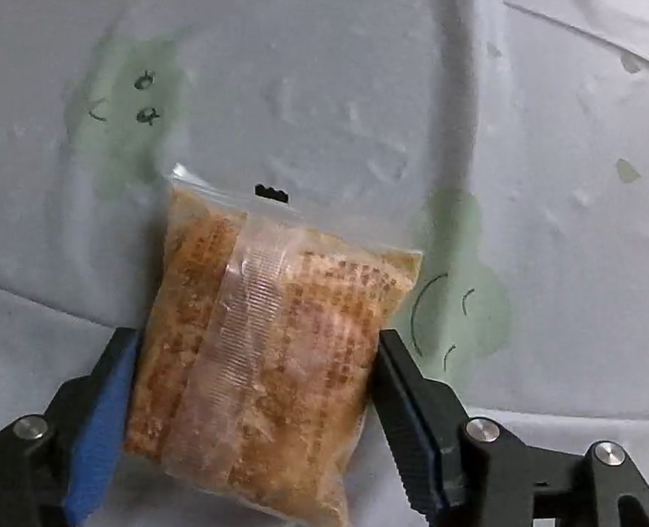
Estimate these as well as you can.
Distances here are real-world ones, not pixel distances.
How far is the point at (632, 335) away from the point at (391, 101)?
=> 121 mm
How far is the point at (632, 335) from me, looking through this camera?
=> 138 mm
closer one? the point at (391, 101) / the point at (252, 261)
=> The point at (252, 261)
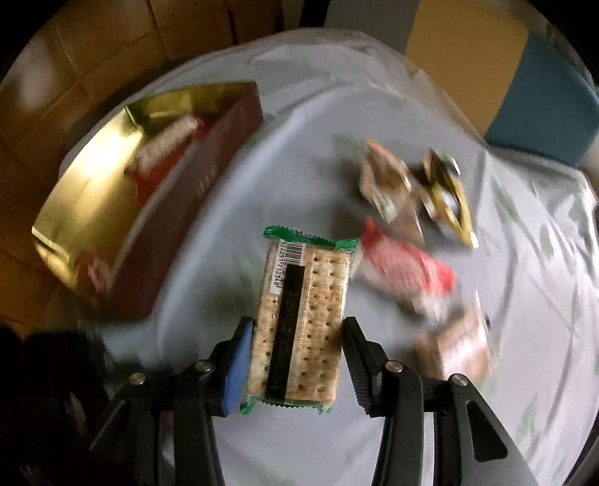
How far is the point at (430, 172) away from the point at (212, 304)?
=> 228 mm
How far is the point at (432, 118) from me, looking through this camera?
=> 254 mm
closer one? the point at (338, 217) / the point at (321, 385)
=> The point at (321, 385)
